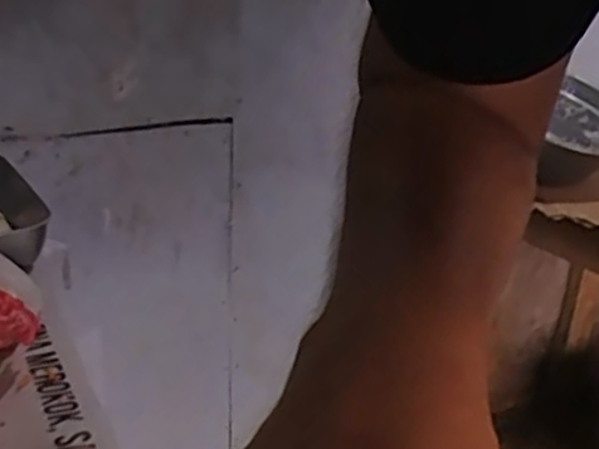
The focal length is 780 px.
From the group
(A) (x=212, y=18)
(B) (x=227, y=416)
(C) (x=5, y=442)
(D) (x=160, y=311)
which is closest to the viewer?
(C) (x=5, y=442)

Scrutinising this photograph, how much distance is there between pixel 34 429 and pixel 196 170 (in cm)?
55.8

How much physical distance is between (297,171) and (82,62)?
0.33 metres

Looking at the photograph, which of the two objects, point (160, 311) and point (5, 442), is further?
point (160, 311)

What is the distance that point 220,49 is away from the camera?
3.029 ft

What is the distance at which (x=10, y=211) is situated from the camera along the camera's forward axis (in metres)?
0.69

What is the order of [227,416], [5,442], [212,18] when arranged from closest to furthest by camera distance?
[5,442]
[212,18]
[227,416]

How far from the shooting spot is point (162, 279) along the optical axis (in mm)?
999

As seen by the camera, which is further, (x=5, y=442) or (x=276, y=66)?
(x=276, y=66)

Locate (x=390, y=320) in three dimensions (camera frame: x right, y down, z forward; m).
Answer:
(0.025, 0.027, 0.218)

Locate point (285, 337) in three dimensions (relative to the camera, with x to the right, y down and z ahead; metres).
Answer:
(-0.023, 0.168, 1.133)

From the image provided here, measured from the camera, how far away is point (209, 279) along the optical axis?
103.7cm

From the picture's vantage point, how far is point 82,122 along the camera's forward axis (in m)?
0.87

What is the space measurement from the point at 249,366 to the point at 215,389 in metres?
0.06

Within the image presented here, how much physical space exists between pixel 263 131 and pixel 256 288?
0.736 feet

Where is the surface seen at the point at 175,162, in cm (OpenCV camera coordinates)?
(-15.3, -7.3, 95.0)

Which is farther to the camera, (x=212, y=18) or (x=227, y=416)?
(x=227, y=416)

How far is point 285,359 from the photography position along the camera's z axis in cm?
114.1

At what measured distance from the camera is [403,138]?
0.34 metres

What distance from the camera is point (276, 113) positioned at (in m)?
1.00

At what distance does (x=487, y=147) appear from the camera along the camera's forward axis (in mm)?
343

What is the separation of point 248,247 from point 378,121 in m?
0.70
